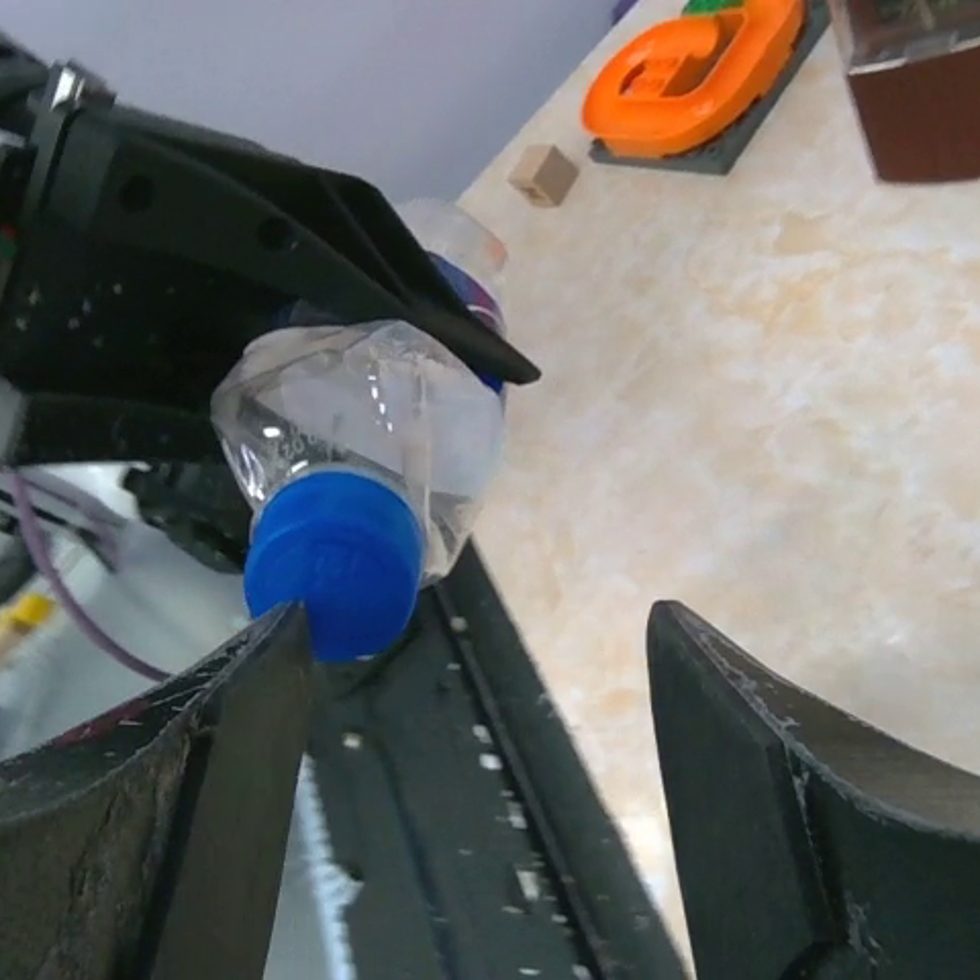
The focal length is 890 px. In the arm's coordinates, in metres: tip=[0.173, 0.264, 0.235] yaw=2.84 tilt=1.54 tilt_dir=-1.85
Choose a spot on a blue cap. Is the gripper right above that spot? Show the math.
Blue cap: pixel (333, 560)
Going straight down, the gripper lands at: (916, 886)
Offset right in the image ≈ -0.013 m
Offset up in the image ≈ 0.005 m
Image right, in the arm's axes = (cos(yaw), sin(yaw)) = (cos(2.84), sin(2.84)) = (-0.955, 0.297)
Image up, in the arm's axes = (-sin(yaw), cos(yaw)) = (-0.297, -0.955)
Move = offset right × image right + offset up × image up = -0.013 × (-0.955, 0.297) + 0.005 × (-0.297, -0.955) = (0.011, -0.009) m
Target = tip + move = (0.173, 0.264) + (0.011, -0.009) = (0.184, 0.255) m
Distance to move = √(0.011² + (-0.009)²) = 0.014 m
Lined up (within 0.02 m)? 0.014 < 0.02, so yes
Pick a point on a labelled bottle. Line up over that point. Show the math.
Labelled bottle: pixel (356, 417)
Going straight down, the gripper lands at: (916, 886)
Offset right in the image ≈ -0.022 m
Offset up in the image ≈ 0.048 m
Image right, in the arm's axes = (cos(yaw), sin(yaw)) = (cos(2.84), sin(2.84)) = (-0.955, 0.297)
Image up, in the arm's axes = (-sin(yaw), cos(yaw)) = (-0.297, -0.955)
Move = offset right × image right + offset up × image up = -0.022 × (-0.955, 0.297) + 0.048 × (-0.297, -0.955) = (0.007, -0.052) m
Target = tip + move = (0.173, 0.264) + (0.007, -0.052) = (0.180, 0.212) m
Distance to move = √(0.007² + (-0.052)²) = 0.052 m
Lined up to begin with (within 0.02 m)? 0.052 ≥ 0.02, so no
